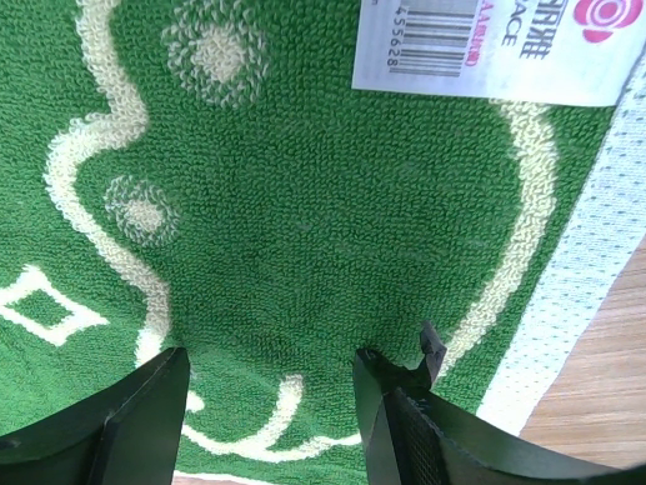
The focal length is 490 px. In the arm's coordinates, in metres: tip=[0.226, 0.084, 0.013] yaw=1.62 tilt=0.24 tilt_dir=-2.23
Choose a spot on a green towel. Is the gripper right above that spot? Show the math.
Green towel: at (116, 181)
Going straight down, the gripper lands at: (271, 350)
Offset right in the image ≈ -0.037 m
Offset up in the image ≈ 0.056 m
Image right, in the arm's axes = (cos(yaw), sin(yaw)) = (cos(1.62), sin(1.62)) = (-0.049, 0.999)
Image up, in the arm's axes = (-sin(yaw), cos(yaw)) = (-0.999, -0.049)
Move = offset right * image right + offset up * image up = -0.037 * (-0.049, 0.999) + 0.056 * (-0.999, -0.049) = (-0.054, -0.040) m
New position = tip + move = (0.226, 0.084) + (-0.054, -0.040) = (0.172, 0.044) m
Distance to move = sqrt((-0.054)^2 + (-0.040)^2) = 0.067 m
Lined up (within 0.02 m)? 0.067 >= 0.02, so no
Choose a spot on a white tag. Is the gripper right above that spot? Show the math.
White tag: at (535, 50)
Going straight down, the gripper lands at: (271, 350)
Offset right in the image ≈ 0.048 m
Offset up in the image ≈ 0.089 m
Image right, in the arm's axes = (cos(yaw), sin(yaw)) = (cos(1.62), sin(1.62)) = (-0.049, 0.999)
Image up, in the arm's axes = (-sin(yaw), cos(yaw)) = (-0.999, -0.049)
Move = offset right * image right + offset up * image up = 0.048 * (-0.049, 0.999) + 0.089 * (-0.999, -0.049) = (-0.091, 0.044) m
New position = tip + move = (0.226, 0.084) + (-0.091, 0.044) = (0.135, 0.128) m
Distance to move = sqrt((-0.091)^2 + 0.044^2) = 0.101 m
Lined up (within 0.02 m)? 0.101 >= 0.02, so no
